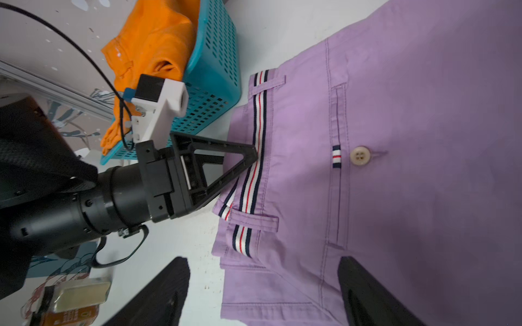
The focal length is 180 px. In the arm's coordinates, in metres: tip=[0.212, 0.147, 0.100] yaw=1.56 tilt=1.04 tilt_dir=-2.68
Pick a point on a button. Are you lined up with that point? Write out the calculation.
Button: at (359, 155)
Spot straight below the gripper: (322, 259)
Offset right in the image ≈ 0.044 m
Offset up in the image ≈ 0.076 m
Image right, in the arm's axes = (cos(yaw), sin(yaw)) = (cos(1.56), sin(1.56)) = (0.011, 1.000)
Image up, in the arm's axes = (-sin(yaw), cos(yaw)) = (-1.000, 0.011)
Move = offset right × image right + offset up × image up = 0.044 × (0.011, 1.000) + 0.076 × (-1.000, 0.011) = (-0.076, 0.045) m
Goal = tip + move = (0.212, 0.147) + (-0.076, 0.045) = (0.136, 0.192) m
Length of the move = √((-0.076)² + 0.045²) = 0.088 m
Lined up (within 0.02 m)? 0.088 ≥ 0.02, so no
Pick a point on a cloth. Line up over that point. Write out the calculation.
Cloth: at (151, 48)
Spot straight below the gripper: (322, 259)
Offset right in the image ≈ -0.160 m
Offset up in the image ≈ 0.237 m
Image right, in the arm's axes = (cos(yaw), sin(yaw)) = (cos(1.56), sin(1.56)) = (0.011, 1.000)
Image up, in the arm's axes = (-sin(yaw), cos(yaw)) = (-1.000, 0.011)
Move = offset right × image right + offset up × image up = -0.160 × (0.011, 1.000) + 0.237 × (-1.000, 0.011) = (-0.239, -0.157) m
Goal = tip + move = (0.212, 0.147) + (-0.239, -0.157) = (-0.027, -0.010) m
Length of the move = √((-0.239)² + (-0.157)²) = 0.286 m
Lined up to begin with (within 0.02 m)? 0.286 ≥ 0.02, so no
